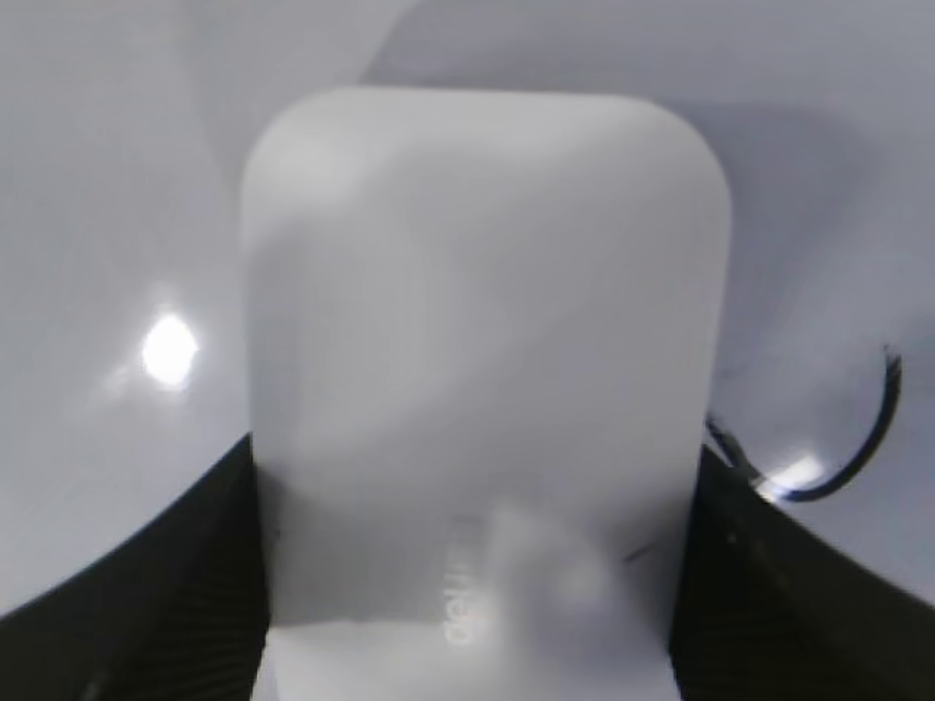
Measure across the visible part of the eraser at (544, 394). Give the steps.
Physical size ≈ 6.0 cm
Opposite edges: (252, 394), (707, 394)
Size in pixels = 707 − 252 = 455 px
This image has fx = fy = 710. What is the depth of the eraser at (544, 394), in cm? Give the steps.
Depth = focal length × physical size ÷ size in pixels = 710 × 6.0 ÷ 455 = 9.4 cm
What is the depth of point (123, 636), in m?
0.066
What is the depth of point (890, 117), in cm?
10.8
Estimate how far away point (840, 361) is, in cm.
12.4
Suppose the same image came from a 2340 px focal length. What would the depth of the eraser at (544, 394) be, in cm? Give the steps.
Depth = focal length × physical size ÷ size in pixels = 2340 × 6.0 ÷ 455 = 30.9 cm
